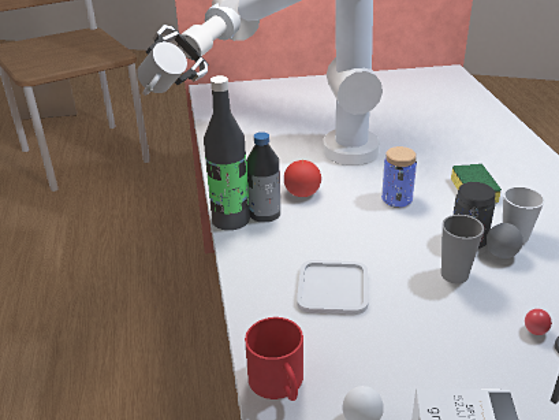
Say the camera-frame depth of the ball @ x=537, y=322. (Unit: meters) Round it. The ball @ x=537, y=322 has a depth from the camera of 1.0 meters.
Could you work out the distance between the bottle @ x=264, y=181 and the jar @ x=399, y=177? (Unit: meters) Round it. The Euclidean distance from the bottle @ x=264, y=181 to the jar @ x=399, y=177 measures 0.3 meters.
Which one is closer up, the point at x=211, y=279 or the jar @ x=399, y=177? In this photo, of the point at x=211, y=279 and the jar @ x=399, y=177, the one closer to the camera is the jar @ x=399, y=177.
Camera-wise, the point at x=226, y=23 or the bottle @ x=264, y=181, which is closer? Comparing the point at x=226, y=23 and the bottle @ x=264, y=181, the smaller distance from the camera belongs to the bottle @ x=264, y=181.
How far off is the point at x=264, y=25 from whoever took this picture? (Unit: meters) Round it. The point at x=264, y=25 has a depth from the camera of 1.8 meters.
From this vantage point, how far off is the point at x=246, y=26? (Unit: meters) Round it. Looking through the camera, the point at x=246, y=26 is about 1.5 meters away.
